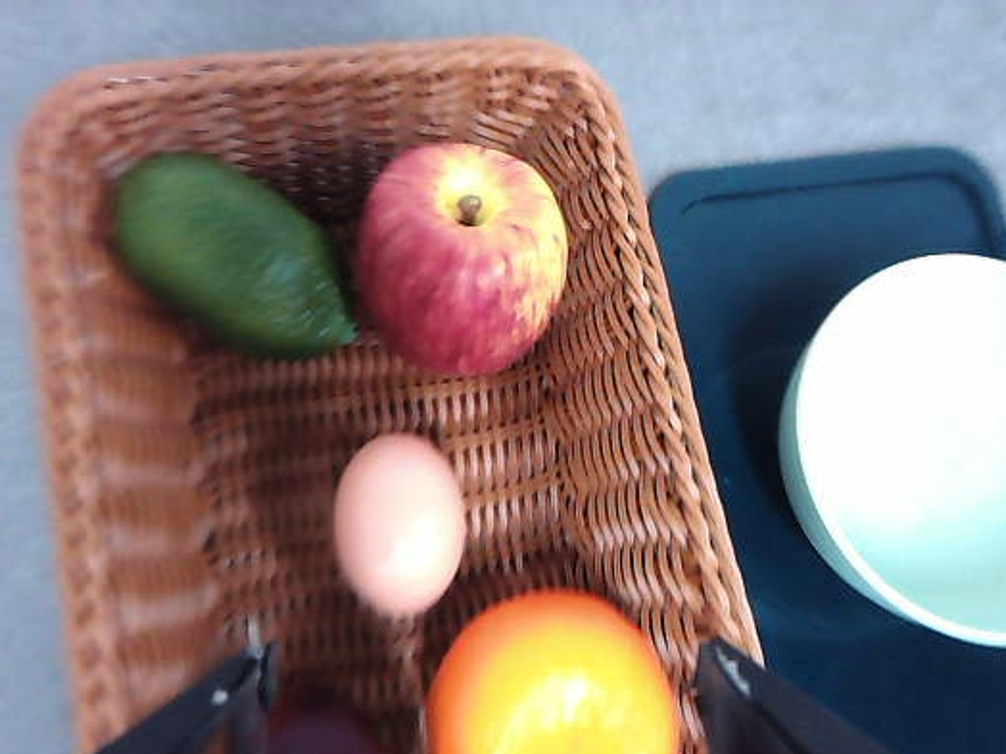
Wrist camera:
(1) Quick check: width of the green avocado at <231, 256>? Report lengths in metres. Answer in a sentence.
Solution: A grasp on the green avocado at <231, 256> requires a jaw opening of about 0.048 m.
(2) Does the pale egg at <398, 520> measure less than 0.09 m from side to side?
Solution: yes
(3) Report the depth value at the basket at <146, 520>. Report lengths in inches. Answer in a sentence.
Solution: The depth of the basket at <146, 520> is 10.8 in.
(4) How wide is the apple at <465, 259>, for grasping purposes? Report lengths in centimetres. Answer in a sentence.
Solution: The width of the apple at <465, 259> is 6.7 cm.
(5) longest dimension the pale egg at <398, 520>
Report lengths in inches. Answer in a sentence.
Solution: At its longest, the pale egg at <398, 520> measures roughly 2.4 in.
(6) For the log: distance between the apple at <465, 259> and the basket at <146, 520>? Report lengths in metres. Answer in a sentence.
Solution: The distance from the apple at <465, 259> to the basket at <146, 520> is 0.129 m.
